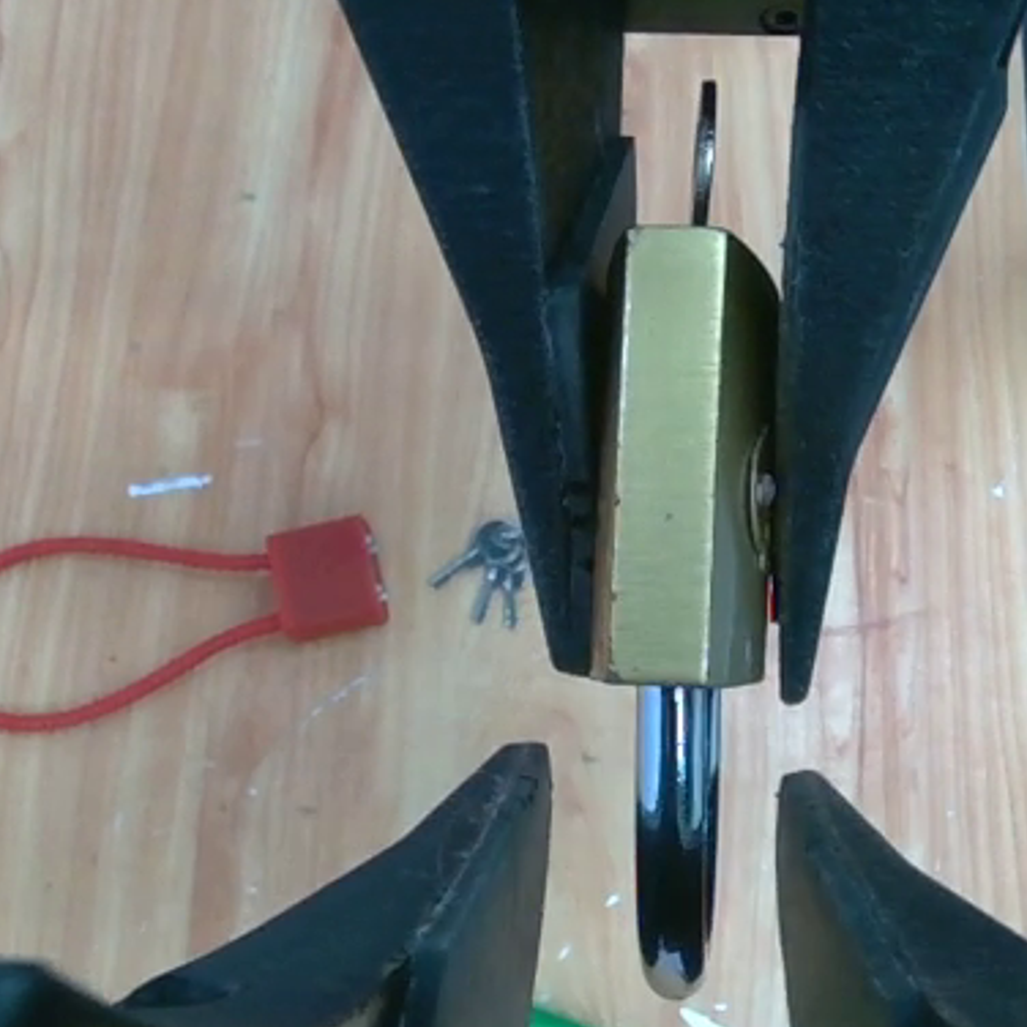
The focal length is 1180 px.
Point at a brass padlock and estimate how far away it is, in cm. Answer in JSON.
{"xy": [689, 490], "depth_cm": 10.0}
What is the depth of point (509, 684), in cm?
37.5
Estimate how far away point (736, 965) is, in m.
0.360
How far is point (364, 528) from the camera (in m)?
0.364
